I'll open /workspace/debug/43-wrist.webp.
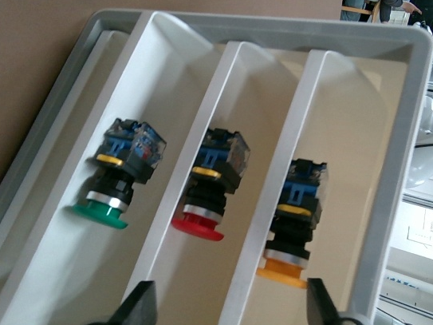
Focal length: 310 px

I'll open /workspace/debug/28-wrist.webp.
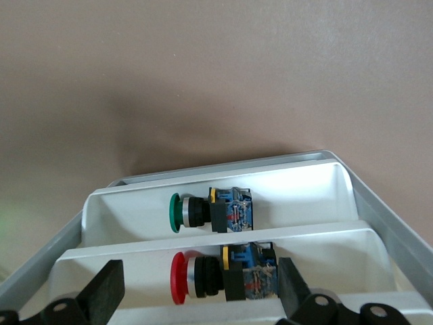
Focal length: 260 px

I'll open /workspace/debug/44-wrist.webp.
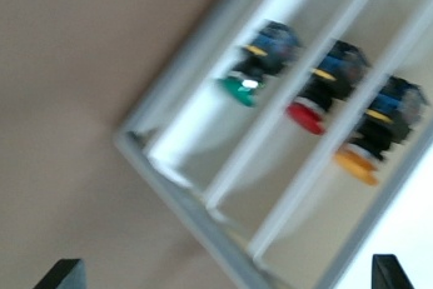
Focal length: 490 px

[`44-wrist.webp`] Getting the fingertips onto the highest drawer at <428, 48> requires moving 14 centimeters to the right, 7 centimeters up and 22 centimeters forward.
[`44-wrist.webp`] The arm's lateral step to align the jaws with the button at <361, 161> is 8 centimeters to the right.
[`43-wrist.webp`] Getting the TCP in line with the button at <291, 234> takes 3 centimeters to the right and 2 centimeters up.
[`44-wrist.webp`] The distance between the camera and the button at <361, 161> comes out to 35 centimeters.
